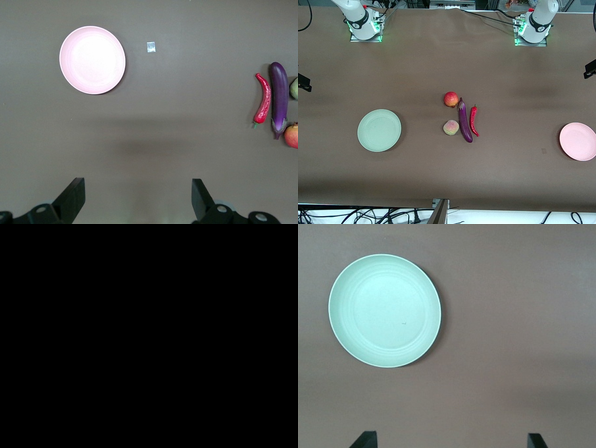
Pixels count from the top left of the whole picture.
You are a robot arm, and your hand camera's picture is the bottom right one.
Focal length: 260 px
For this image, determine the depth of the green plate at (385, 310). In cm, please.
roughly 54.9 cm
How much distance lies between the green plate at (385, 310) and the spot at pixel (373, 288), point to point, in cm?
roughly 5.0 cm
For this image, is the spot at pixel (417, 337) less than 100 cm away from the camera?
yes
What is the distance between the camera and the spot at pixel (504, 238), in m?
roughly 0.509 m
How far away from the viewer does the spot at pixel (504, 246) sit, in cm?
roughly 51.0 cm
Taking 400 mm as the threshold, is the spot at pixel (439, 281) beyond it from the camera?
yes
